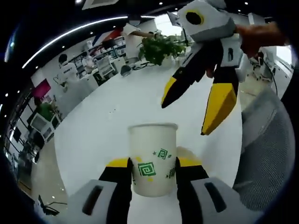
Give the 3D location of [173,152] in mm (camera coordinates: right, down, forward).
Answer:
(22, 42, 95)

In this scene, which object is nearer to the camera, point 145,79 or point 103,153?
point 103,153

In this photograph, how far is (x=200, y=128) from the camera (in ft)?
1.004

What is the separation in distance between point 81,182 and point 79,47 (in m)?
5.322

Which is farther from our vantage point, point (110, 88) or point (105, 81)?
point (105, 81)

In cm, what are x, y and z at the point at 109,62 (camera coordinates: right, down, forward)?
(-127.5, -147.1, 247.7)

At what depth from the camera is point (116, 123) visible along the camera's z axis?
1.414ft

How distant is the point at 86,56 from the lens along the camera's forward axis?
9.008 ft

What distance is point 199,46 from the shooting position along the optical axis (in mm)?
122

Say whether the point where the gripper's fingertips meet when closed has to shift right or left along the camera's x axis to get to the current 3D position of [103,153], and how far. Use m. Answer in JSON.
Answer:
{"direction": "left", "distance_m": 0.186}

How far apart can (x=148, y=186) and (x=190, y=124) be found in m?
0.288

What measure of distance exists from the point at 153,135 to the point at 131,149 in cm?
3.1

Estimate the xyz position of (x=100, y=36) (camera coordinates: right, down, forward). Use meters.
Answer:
(-2.754, -4.075, 3.647)

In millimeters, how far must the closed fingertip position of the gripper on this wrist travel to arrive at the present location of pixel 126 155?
220

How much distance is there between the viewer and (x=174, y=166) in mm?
93

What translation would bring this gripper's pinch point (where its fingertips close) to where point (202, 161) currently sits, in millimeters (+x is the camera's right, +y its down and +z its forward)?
(145, 89, 101)

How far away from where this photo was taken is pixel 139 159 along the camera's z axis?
0.090 m

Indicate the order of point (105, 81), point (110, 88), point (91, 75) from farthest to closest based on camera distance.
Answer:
point (105, 81)
point (91, 75)
point (110, 88)

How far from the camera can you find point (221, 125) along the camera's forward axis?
0.927 ft

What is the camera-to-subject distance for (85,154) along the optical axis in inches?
13.22

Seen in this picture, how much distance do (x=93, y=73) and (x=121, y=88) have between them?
7.473ft

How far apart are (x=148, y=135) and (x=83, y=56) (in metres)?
5.234

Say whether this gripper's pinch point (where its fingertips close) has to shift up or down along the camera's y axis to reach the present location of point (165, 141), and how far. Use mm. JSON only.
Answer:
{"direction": "up", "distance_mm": 21}

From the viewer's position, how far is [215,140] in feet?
0.836

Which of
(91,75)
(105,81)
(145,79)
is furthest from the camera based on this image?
(105,81)

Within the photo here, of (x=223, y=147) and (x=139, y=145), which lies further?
(x=223, y=147)

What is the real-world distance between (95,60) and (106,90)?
3555 mm
